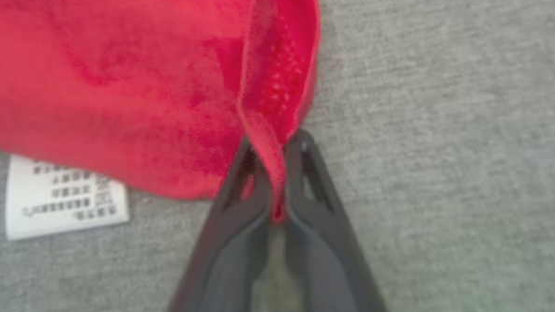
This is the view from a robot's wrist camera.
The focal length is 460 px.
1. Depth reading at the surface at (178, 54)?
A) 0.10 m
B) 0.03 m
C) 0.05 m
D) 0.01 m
A) 0.10 m
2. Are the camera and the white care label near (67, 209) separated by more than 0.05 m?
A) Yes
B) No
A) Yes
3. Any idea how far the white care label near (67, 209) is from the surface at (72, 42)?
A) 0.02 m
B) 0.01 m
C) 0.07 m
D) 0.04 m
D) 0.04 m
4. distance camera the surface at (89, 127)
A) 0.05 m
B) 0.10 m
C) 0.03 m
B) 0.10 m
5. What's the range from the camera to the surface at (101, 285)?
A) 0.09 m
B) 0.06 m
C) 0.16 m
A) 0.09 m
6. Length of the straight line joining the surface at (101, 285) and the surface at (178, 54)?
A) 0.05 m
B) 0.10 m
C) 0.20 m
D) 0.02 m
A) 0.05 m
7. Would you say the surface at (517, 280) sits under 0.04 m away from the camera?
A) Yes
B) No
B) No
